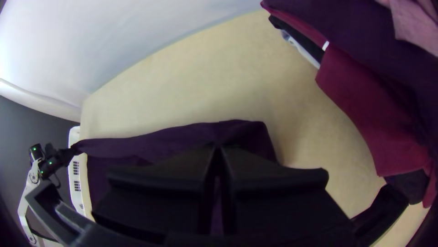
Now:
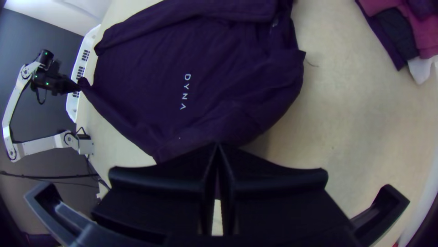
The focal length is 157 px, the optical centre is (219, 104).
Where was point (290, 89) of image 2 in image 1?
out of view
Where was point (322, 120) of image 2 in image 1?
out of view
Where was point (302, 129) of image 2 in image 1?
out of view
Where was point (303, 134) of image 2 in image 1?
out of view
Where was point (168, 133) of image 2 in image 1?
out of view
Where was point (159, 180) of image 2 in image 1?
on the gripper
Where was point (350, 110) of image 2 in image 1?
out of view
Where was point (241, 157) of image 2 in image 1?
on the gripper
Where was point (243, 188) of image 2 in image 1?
on the gripper
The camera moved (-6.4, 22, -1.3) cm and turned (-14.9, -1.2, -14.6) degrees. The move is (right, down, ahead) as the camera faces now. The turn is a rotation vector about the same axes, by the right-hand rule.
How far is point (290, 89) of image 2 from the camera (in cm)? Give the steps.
Match in image 1: out of view, so can't triangulate
Depth ≈ 17.1 cm
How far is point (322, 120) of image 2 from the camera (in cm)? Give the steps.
Match in image 1: out of view, so can't triangulate
Depth ≈ 16.6 cm
